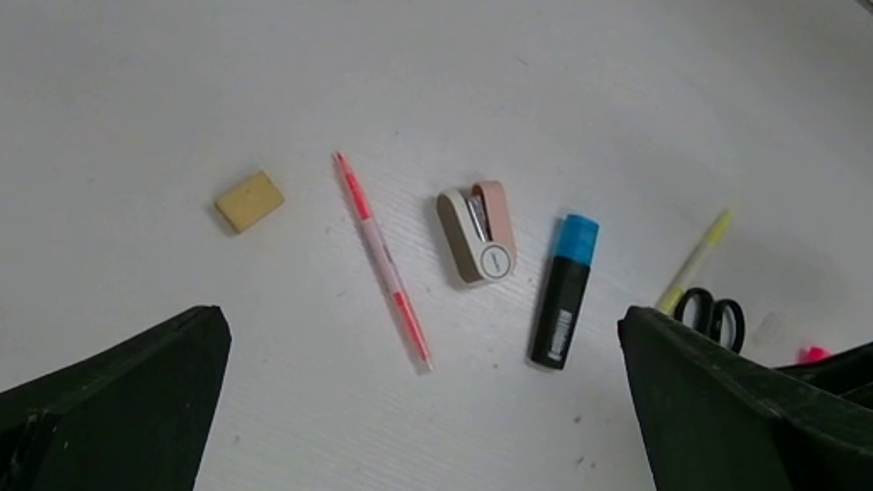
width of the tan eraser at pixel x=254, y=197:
31 mm
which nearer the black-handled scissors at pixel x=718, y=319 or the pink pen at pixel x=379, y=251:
the pink pen
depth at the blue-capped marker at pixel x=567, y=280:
443 mm
